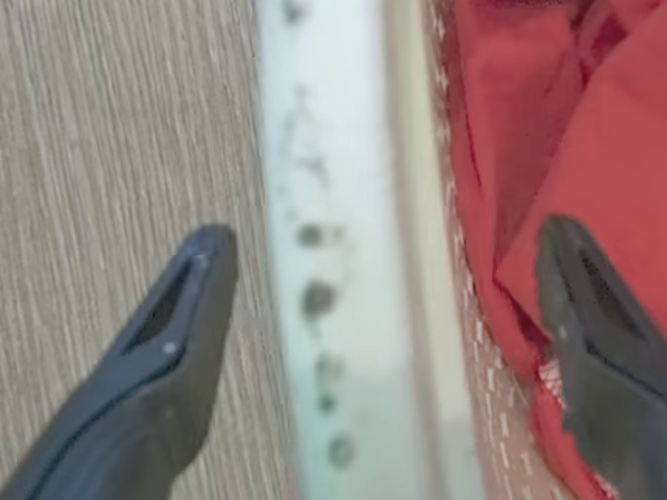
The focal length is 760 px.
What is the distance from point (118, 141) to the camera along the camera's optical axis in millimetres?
227

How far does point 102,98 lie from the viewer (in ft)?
0.740

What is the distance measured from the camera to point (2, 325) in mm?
239

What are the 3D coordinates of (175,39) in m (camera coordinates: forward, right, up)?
(0.221, -0.046, 0.062)

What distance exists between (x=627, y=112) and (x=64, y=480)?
0.125 metres

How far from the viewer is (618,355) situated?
0.259ft

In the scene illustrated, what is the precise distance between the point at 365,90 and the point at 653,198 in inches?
4.41

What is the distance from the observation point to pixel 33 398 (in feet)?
0.794

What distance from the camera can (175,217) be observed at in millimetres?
229

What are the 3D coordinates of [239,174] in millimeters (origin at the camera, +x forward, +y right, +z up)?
(226, -28, 23)

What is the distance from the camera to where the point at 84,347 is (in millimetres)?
238

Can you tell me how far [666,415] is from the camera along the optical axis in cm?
7.3

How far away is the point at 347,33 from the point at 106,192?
7.06 inches

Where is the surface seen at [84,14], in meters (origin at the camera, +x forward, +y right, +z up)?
(0.222, -0.073, 0.069)

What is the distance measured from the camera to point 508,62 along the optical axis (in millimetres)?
170
